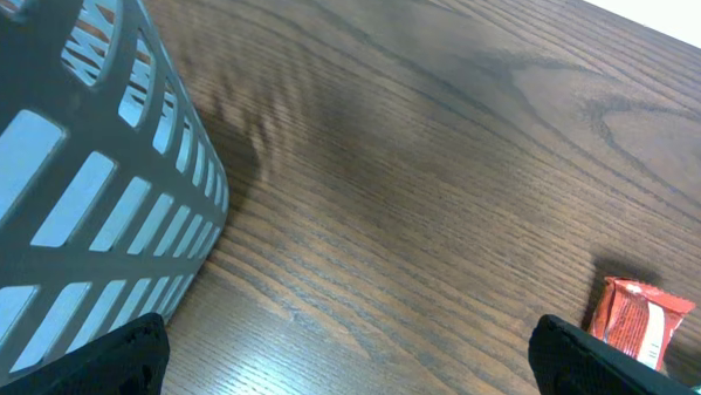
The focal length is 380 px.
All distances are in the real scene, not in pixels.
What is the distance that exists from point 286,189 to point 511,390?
21.7cm

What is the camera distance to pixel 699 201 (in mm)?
301

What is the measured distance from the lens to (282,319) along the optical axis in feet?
0.882

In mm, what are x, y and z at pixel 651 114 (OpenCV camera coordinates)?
(251, -69, 317)

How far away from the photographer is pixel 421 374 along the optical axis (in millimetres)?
265

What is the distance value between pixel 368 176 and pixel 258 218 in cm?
9.0

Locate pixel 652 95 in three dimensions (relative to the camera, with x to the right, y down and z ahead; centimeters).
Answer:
(25.5, -8.6, 32.1)

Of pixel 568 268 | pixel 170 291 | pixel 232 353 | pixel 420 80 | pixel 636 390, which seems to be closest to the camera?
pixel 636 390

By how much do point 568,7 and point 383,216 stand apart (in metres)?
0.253

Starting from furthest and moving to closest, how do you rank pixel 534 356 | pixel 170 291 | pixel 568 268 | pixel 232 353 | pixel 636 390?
pixel 568 268 > pixel 232 353 > pixel 170 291 > pixel 534 356 > pixel 636 390

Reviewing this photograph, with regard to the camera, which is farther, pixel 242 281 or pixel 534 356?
pixel 242 281

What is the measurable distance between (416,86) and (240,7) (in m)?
0.165

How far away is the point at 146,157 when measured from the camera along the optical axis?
0.445ft

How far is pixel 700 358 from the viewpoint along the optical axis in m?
0.274

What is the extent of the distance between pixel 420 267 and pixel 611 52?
0.832 feet

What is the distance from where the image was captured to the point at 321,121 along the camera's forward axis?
304 millimetres

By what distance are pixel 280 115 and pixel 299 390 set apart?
0.204m

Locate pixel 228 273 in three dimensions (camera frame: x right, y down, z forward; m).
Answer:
(-0.088, 0.055, 0.274)

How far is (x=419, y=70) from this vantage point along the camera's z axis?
0.318 m

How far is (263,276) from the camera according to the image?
0.275 meters

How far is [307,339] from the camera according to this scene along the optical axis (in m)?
0.266

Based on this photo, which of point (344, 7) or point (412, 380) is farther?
point (344, 7)

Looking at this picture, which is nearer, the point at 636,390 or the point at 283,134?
the point at 636,390
